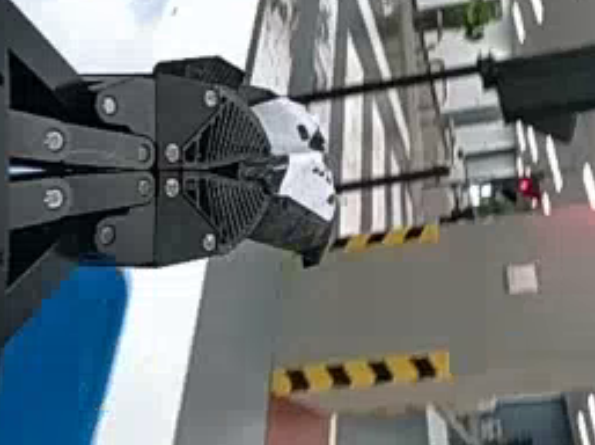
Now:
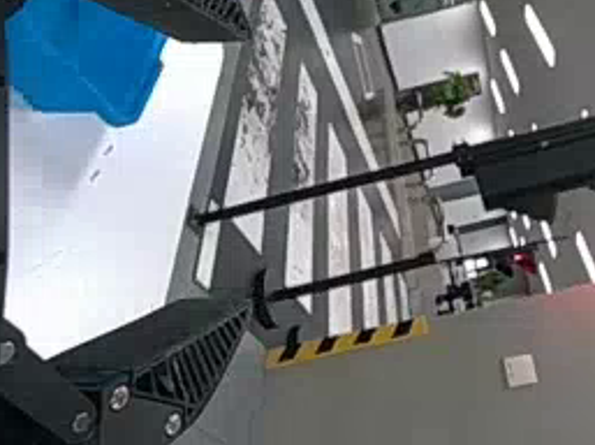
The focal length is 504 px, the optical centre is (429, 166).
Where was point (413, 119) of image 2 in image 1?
[431, 40]
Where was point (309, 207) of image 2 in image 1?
[326, 115]
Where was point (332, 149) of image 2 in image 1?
[350, 61]
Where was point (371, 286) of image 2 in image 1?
[380, 196]
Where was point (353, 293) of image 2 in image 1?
[363, 199]
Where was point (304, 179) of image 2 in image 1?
[322, 87]
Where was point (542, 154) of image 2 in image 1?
[569, 72]
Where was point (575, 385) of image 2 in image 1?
[573, 297]
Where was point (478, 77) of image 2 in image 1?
[500, 2]
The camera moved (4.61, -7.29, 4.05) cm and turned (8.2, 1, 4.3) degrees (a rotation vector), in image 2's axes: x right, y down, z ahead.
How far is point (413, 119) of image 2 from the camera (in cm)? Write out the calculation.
In image 1: (431, 40)
Lens distortion: small
Without the rotation = (431, 40) rotated by (-8.2, -1, -4.3) degrees = (416, 115)
Shift in y = 115 − 119 = -4 px, too small to triangulate
Depth by eye ≈ 708.0 cm
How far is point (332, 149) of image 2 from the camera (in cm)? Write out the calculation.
In image 1: (350, 61)
Lens distortion: small
Without the rotation = (350, 61) rotated by (-8.2, -1, -4.3) degrees = (338, 141)
Shift in y = 141 − 149 = -8 px, too small to triangulate
Depth by eye ≈ 474.3 cm
